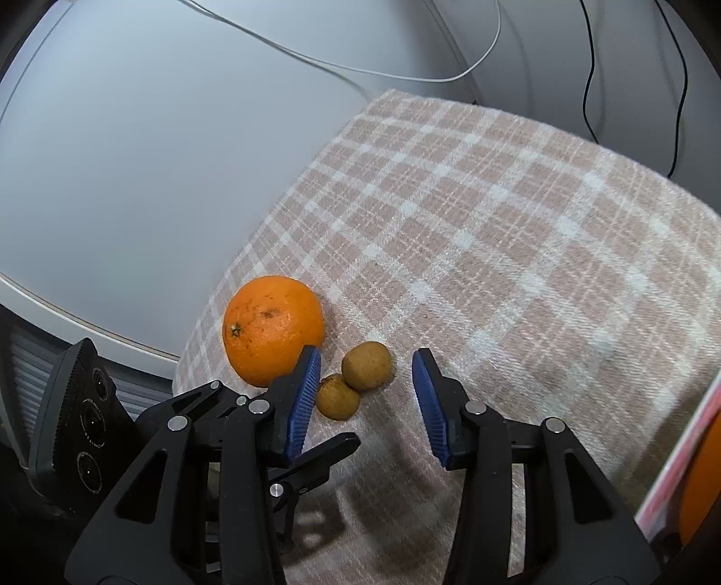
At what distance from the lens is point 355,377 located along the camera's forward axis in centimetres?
13.6

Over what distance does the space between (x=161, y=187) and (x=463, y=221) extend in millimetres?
281

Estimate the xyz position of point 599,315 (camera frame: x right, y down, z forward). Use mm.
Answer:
(109, 14, 93)

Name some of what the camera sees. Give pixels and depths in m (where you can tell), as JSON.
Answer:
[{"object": "orange", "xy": [273, 331], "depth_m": 0.144}, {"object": "white plate", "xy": [672, 468]}]

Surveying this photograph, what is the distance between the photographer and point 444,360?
0.131 meters

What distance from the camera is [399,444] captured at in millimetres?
124

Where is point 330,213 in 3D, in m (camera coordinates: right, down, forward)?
(-0.027, -0.061, 0.230)

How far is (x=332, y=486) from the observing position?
13.0 cm

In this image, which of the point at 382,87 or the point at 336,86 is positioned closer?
the point at 336,86

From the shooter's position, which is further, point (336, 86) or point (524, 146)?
point (336, 86)

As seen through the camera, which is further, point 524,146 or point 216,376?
point 216,376

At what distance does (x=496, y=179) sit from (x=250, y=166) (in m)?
0.242

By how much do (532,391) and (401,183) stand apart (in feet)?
0.536

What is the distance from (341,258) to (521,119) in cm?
17.6

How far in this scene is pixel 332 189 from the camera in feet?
0.802

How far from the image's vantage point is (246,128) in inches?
9.35

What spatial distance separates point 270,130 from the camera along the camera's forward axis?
25.3 cm

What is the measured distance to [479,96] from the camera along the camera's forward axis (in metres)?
0.357
